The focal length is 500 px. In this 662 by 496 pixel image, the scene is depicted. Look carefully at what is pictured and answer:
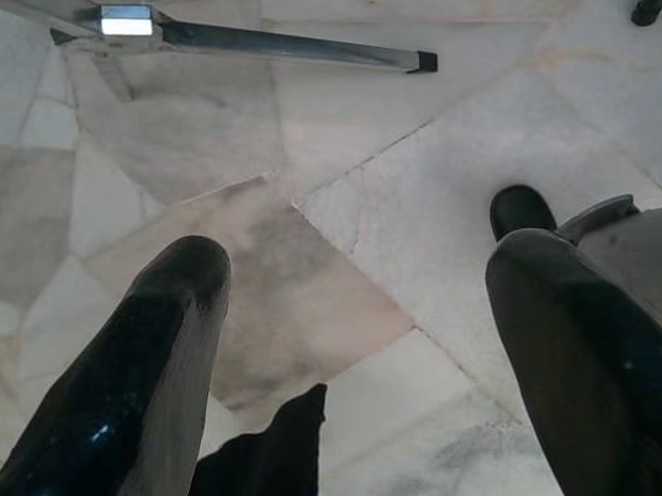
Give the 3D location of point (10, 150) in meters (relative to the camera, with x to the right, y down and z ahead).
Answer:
(-0.495, -0.151, 0.747)

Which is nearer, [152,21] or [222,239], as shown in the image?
[152,21]

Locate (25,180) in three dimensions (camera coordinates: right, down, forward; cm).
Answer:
(-47.2, -10.5, 75.0)

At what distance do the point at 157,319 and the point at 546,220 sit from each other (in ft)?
1.887

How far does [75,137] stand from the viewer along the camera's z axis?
70.7 centimetres

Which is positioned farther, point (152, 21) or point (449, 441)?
point (449, 441)

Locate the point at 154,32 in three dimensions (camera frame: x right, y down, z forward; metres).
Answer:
(-0.125, -0.153, 0.344)

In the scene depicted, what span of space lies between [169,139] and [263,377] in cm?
36.0

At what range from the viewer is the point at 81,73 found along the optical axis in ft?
2.243

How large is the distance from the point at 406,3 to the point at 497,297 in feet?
1.875

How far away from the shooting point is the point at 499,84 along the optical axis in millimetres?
584

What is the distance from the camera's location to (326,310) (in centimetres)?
67.5

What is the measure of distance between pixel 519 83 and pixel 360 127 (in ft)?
0.635

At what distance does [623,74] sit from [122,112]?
2.077 feet

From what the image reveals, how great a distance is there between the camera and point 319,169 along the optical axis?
0.640 metres

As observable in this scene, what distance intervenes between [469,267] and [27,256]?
674 mm

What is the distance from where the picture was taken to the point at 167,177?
2.248 ft

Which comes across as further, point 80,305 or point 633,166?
point 80,305

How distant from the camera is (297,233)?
2.174 ft

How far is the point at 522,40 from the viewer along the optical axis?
57.1 centimetres

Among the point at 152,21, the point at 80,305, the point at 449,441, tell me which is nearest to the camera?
the point at 152,21

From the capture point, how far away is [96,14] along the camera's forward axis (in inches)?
12.87

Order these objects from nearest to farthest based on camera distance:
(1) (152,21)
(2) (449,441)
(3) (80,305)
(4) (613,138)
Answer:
(1) (152,21), (4) (613,138), (2) (449,441), (3) (80,305)
